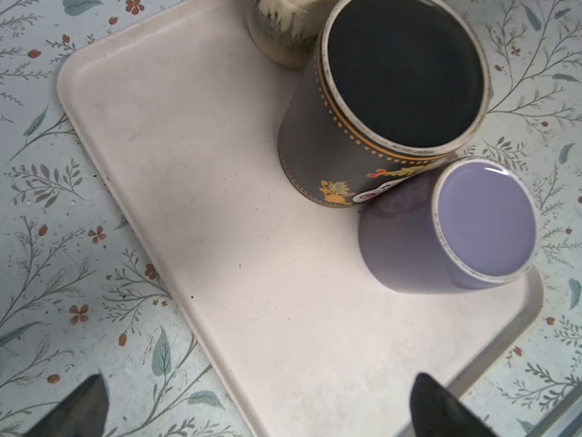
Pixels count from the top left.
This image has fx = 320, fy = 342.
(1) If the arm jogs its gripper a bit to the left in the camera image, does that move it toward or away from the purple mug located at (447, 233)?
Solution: Away from
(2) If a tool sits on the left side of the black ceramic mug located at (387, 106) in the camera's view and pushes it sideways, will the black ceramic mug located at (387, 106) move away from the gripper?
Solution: Yes
